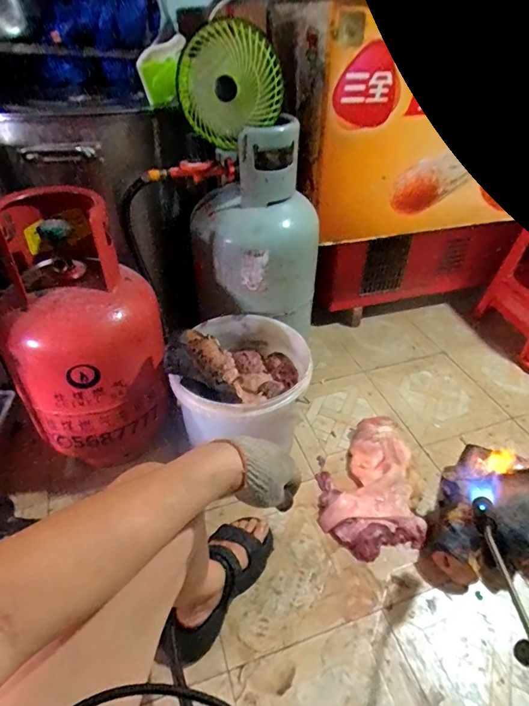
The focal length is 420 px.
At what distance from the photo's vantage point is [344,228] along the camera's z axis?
1.281m

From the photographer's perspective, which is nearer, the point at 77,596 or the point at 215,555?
the point at 77,596

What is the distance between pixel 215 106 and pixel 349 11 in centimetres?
36.8

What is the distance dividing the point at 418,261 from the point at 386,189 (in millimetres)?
380

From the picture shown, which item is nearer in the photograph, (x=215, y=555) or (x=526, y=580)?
(x=215, y=555)

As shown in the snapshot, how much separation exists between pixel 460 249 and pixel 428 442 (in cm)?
77.8

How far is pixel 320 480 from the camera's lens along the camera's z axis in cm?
102.3

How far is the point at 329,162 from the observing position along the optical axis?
1160mm

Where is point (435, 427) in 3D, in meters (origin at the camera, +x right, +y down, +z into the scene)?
(0.489, 0.214, 1.199)

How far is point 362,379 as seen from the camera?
136.0cm

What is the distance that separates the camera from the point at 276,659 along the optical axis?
2.429 feet

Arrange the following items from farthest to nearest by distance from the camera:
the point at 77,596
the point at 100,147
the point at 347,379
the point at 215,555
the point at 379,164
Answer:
the point at 347,379, the point at 379,164, the point at 100,147, the point at 215,555, the point at 77,596

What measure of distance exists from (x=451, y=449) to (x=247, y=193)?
84.1cm

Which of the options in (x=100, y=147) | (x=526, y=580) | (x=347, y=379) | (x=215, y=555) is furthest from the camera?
(x=347, y=379)

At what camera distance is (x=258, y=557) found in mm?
852

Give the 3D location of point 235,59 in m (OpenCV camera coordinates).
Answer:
(-0.061, -0.618, 0.885)

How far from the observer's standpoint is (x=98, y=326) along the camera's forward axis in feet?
2.637

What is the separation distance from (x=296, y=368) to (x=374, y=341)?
573 mm

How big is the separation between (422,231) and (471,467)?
2.684 feet

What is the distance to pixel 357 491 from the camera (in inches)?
38.09

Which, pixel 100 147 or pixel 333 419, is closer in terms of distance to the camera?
pixel 100 147

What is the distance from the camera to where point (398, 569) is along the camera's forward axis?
0.865m

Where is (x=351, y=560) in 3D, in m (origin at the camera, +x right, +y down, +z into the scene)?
(0.182, 0.435, 0.878)
